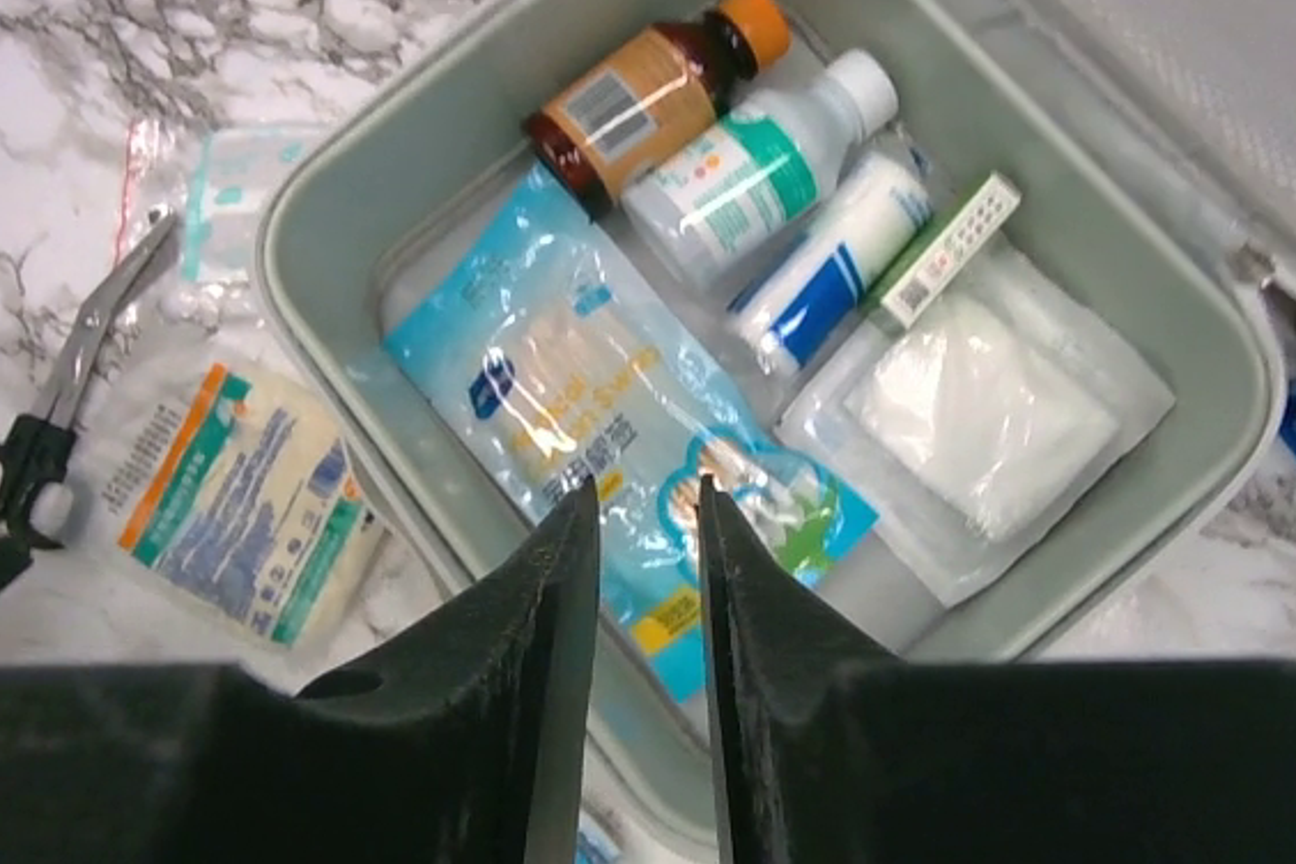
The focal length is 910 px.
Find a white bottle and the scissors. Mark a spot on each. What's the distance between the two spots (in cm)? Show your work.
White bottle: at (757, 171), depth ≈ 30.2 cm
Scissors: at (12, 481), depth ≈ 35.5 cm
Gap in the image plane ≈ 31.2 cm
Depth gap = 35.5 − 30.2 = 5.3 cm
Distance = √(gap in the image plane² + depth gap²) = √(31.2² + 5.3²) = 31.6 cm
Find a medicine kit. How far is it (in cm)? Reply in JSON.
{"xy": [1150, 79], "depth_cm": 24.7}
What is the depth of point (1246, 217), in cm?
24.6
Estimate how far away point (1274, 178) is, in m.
0.242
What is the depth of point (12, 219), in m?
0.378
